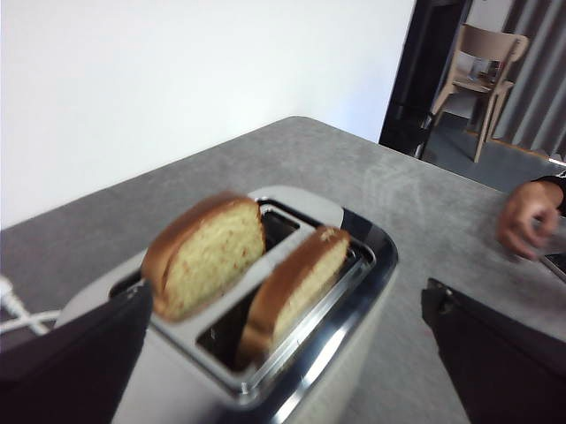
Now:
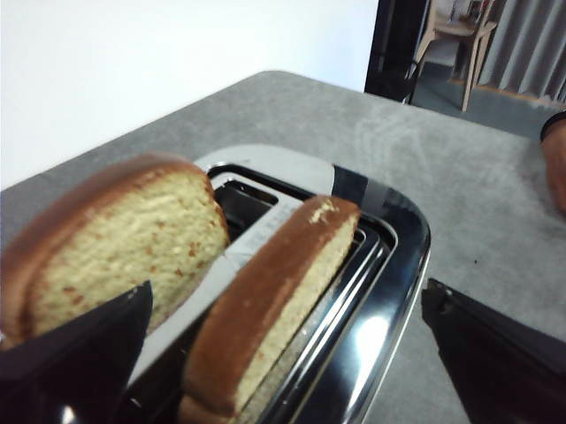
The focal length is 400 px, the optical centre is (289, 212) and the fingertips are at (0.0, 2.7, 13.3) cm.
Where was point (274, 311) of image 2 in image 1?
[298, 280]
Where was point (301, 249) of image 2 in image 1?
[314, 253]
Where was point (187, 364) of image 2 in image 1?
[251, 307]
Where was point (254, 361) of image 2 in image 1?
[286, 305]
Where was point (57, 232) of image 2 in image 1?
[186, 231]
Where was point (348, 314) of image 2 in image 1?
[336, 301]
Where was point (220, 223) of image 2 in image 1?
[262, 237]
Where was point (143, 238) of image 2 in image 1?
[221, 241]
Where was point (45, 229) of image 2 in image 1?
[180, 228]
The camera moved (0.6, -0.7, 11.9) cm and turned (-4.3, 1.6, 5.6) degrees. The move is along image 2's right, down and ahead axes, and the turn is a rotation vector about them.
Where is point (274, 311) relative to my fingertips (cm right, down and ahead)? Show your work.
Same point in image 1: (298, 280)
Lens distortion: small
Without the rotation = (298, 280) rotated by (4.3, -1.6, -5.6) degrees = (292, 249)
Parallax in y = 249 - 311 = -62 px
Pixels from centre = 249 - 212 = 37 px
Depth = (focal length * move down - pixels from centre * move ahead) / parallax = (400 * (-0.7) - 37 * 11.9) / (-62) = (-280 - 440.3) / (-62) = -720.3 / (-62) = 11.6 cm
Right of the camera = (x - centre x) * depth / focal length = (274 - 289) * 11.6 / 400 = -0.4 cm
Down from the camera = (y - centre y) * depth / focal length = (311 - 212) * 11.6 / 400 = 2.9 cm
Offset = (right, down, depth) - fingertips = (-0.4, 2.9, 11.6) - (0.0, 2.7, 13.3) = (-0.4, 0.2, -1.7) cm
Between the fingers? yes
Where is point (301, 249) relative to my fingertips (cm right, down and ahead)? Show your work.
Same point in image 1: (314, 253)
Lens distortion: small
Without the rotation = (314, 253) rotated by (4.3, -1.6, -5.6) degrees = (305, 221)
Parallax in y = 221 - 249 = -28 px
Pixels from centre = 221 - 212 = 9 px
Depth = (focal length * move down - pixels from centre * move ahead) / parallax = (400 * (-0.7) - 9 * 11.9) / (-28) = (-280 - 107.1) / (-28) = -387.1 / (-28) = 13.8 cm
Right of the camera = (x - centre x) * depth / focal length = (301 - 289) * 13.8 / 400 = 0.4 cm
Down from the camera = (y - centre y) * depth / focal length = (249 - 212) * 13.8 / 400 = 1.3 cm
Offset = (right, down, depth) - fingertips = (0.4, 1.3, 13.8) - (0.0, 2.7, 13.3) = (0.4, -1.4, 0.5) cm
Between the fingers? maybe
